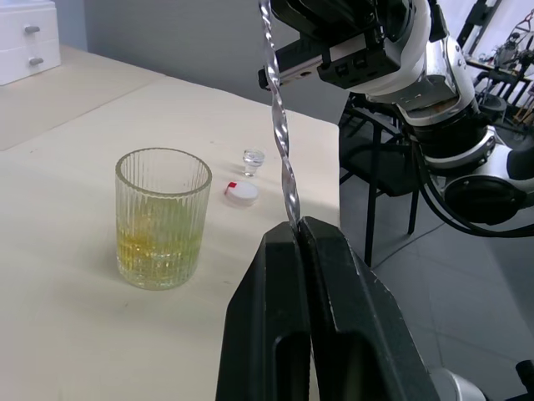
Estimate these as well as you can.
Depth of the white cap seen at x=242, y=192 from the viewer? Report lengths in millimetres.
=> 404 millimetres
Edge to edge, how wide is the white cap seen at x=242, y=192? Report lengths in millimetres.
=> 41 millimetres
